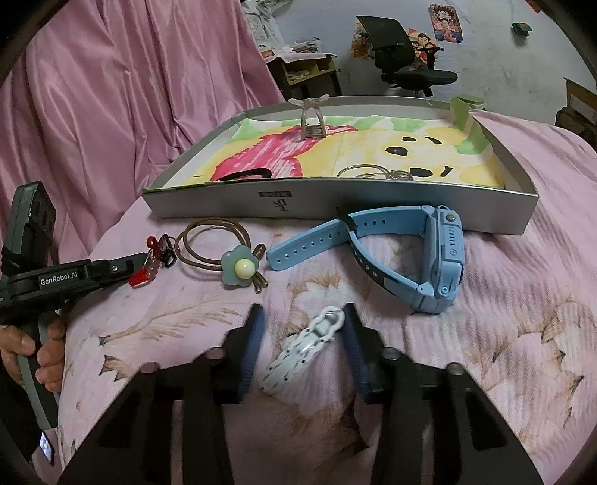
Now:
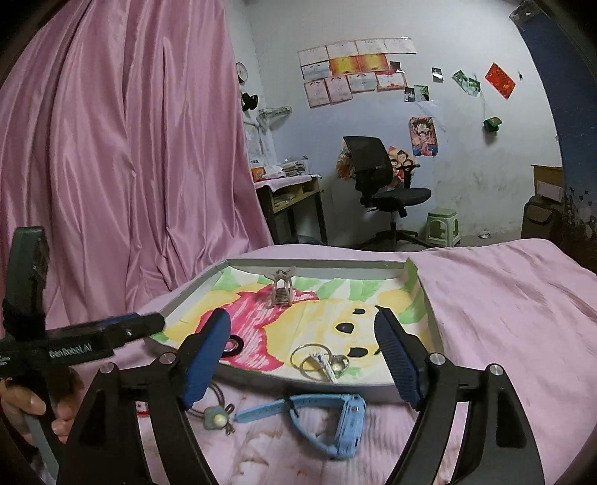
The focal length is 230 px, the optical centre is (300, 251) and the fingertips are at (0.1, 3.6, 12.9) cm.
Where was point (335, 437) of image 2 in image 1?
[427, 268]
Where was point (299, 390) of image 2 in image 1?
[360, 204]
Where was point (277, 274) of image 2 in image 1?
[305, 103]
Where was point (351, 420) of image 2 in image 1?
[450, 234]
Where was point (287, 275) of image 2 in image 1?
[318, 102]
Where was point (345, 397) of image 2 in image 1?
[427, 208]
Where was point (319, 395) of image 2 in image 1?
[389, 208]
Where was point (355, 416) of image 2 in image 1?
[453, 228]
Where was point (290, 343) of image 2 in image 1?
[333, 164]
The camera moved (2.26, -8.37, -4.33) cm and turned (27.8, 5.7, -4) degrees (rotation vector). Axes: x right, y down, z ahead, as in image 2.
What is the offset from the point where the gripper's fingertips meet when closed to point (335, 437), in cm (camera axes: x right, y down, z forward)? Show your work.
Same point in image 1: (427, 268)
Lens distortion: significant, but it mostly cancels in the depth
Corrected for the turn = (427, 268) rotated by (-27.8, -5.7, 4) degrees = (412, 400)
Shift in x = 412 - 335 = 77 px
Pixels from centre = 412 - 300 = 112 px
Depth = (focal length * move right - pixels from centre * move ahead) / shift = (230 * 2.26 - 112 * (-4.33)) / 77 = (519.8 - (-484.96)) / 77 = 1004.76 / 77 = 13.0 cm
Right of the camera: about 2.6 cm
Down from the camera: about 14.1 cm
From the fingertips = (right, down, depth) - fingertips = (2.6, 14.1, 13.0) - (0.1, 3.6, 12.9) = (2.5, 10.5, 0.1) cm
Is that point where the fingertips would close? no
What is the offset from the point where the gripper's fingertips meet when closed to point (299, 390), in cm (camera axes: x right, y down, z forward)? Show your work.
Same point in image 1: (360, 204)
Lens distortion: too large to triangulate
Depth by eye: about 17.5 cm
Right of the camera: about -0.1 cm
Down from the camera: about 12.1 cm
From the fingertips = (right, down, depth) - fingertips = (-0.1, 12.1, 17.5) - (0.1, 3.6, 12.9) = (-0.2, 8.5, 4.6) cm
Is that point where the fingertips would close? no
